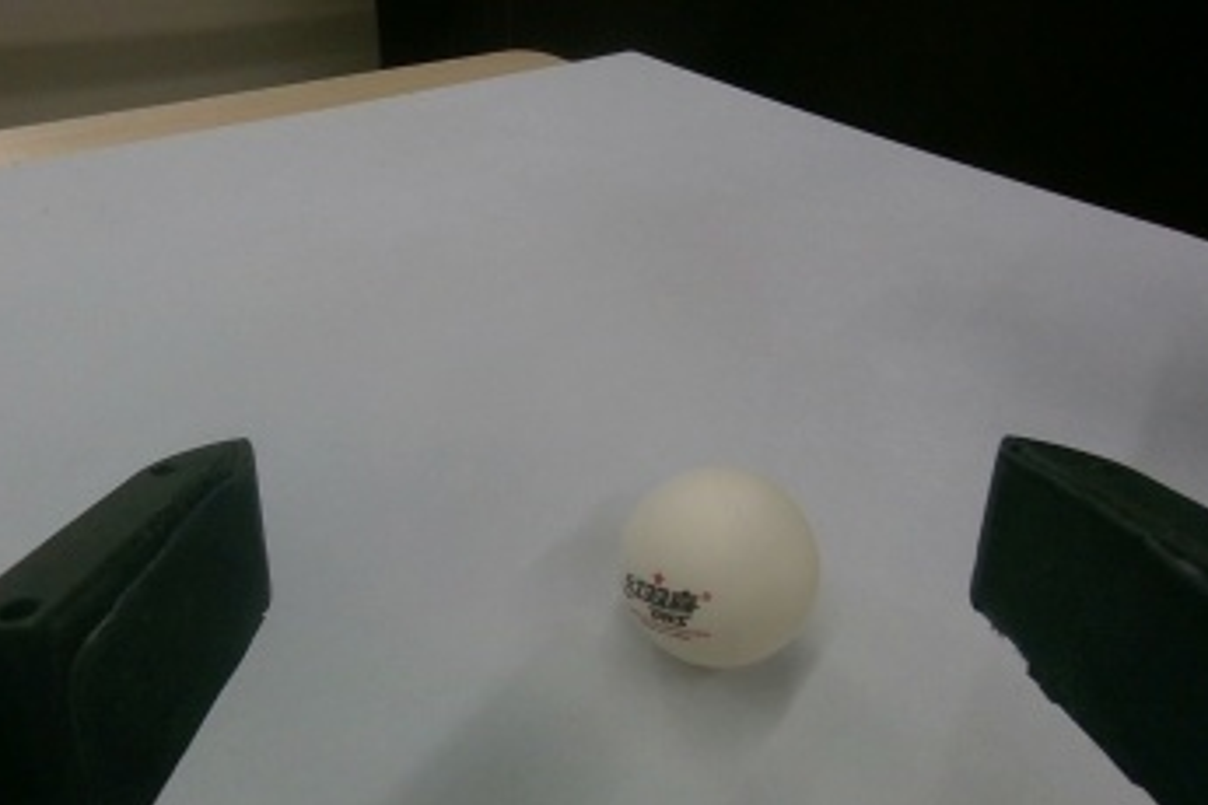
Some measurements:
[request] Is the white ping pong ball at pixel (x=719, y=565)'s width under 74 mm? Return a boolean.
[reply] True
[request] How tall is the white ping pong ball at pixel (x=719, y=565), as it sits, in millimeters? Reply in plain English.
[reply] I'd say 38 mm.
